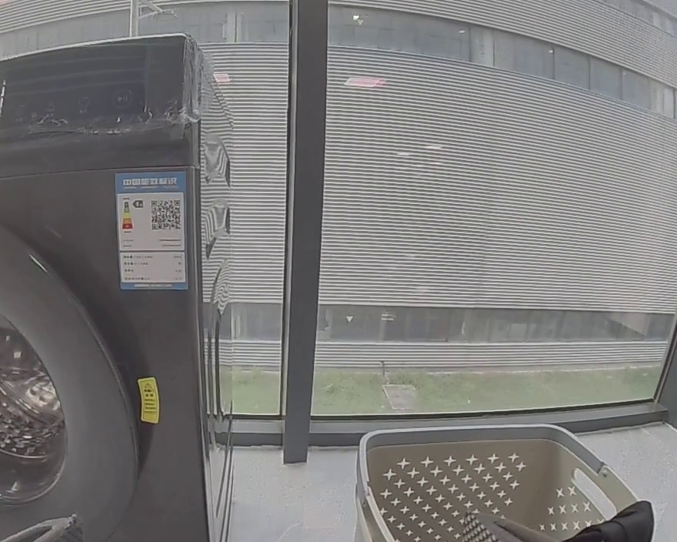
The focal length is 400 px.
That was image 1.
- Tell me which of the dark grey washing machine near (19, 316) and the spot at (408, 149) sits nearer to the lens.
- Of the two, the dark grey washing machine near (19, 316) and the spot at (408, 149), the one nearest the camera is the dark grey washing machine near (19, 316).
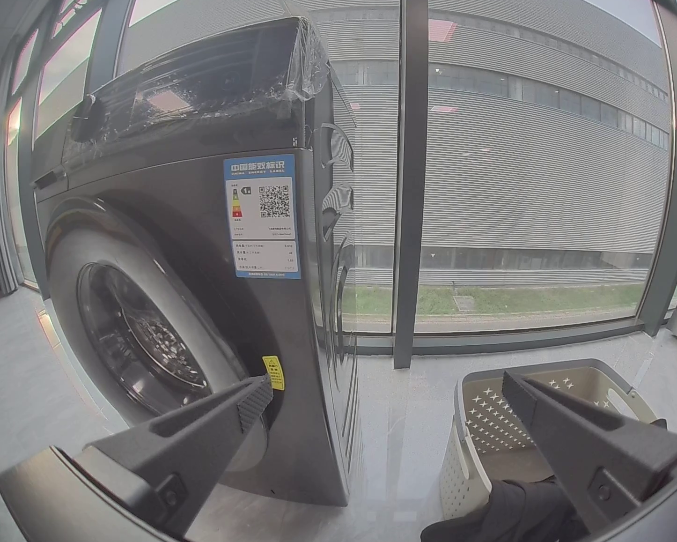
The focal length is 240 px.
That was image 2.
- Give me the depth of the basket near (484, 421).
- The basket near (484, 421) has a depth from the camera of 43.8 cm.
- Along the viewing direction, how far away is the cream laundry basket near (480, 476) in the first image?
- The cream laundry basket near (480, 476) in the first image sits 62.0 cm from the camera.
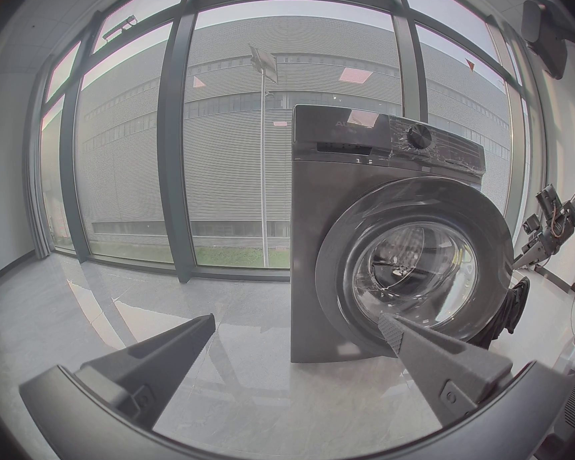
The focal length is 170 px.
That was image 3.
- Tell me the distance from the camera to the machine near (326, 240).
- The z-distance from the camera to the machine near (326, 240) is 36.9 cm.
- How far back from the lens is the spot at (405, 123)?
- The camera's distance to the spot at (405, 123) comes out to 30.9 cm.
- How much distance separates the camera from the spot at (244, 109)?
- The photo places the spot at (244, 109) at a depth of 87.6 cm.
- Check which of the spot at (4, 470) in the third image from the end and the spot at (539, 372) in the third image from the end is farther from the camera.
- Comparing the spot at (539, 372) in the third image from the end and the spot at (4, 470) in the third image from the end, the more distant object is the spot at (539, 372) in the third image from the end.
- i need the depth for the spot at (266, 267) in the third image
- The z-distance from the camera to the spot at (266, 267) in the third image is 118.9 cm.
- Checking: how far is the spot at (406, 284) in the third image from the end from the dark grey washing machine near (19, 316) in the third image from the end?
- The direct distance between the spot at (406, 284) in the third image from the end and the dark grey washing machine near (19, 316) in the third image from the end works out to 94.5 cm.
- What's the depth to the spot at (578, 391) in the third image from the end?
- The z-distance from the camera to the spot at (578, 391) in the third image from the end is 131.0 cm.
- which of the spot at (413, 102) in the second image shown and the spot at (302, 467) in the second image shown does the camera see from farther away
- From the camera's viewpoint, the farther of the spot at (413, 102) in the second image shown and the spot at (302, 467) in the second image shown is the spot at (413, 102) in the second image shown.
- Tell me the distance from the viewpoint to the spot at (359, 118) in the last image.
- The camera sees the spot at (359, 118) in the last image at a depth of 31.2 cm.
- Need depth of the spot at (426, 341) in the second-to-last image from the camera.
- The camera depth at the spot at (426, 341) in the second-to-last image is 95.9 cm.
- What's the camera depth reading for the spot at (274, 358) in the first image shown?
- The camera's distance to the spot at (274, 358) in the first image shown comes out to 107.3 cm.
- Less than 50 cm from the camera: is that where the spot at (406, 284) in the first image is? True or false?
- false
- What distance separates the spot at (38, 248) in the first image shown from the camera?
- The photo places the spot at (38, 248) in the first image shown at a depth of 32.0 cm.
